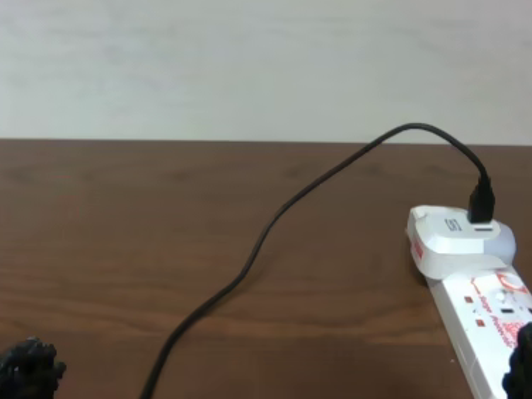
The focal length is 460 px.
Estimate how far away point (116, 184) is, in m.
0.52
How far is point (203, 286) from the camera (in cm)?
36.9
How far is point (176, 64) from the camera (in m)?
0.58
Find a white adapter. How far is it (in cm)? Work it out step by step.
Location: (464, 252)
Edges: (444, 326), (527, 290)
Size in pixels = sqrt((527 - 444)**2 + (326 - 290)**2) = 90 px
Actual size ~ 6.3 cm
Depth = focal length * actual size / size in pixels = 460 * 6.3 / 90 = 32.2 cm
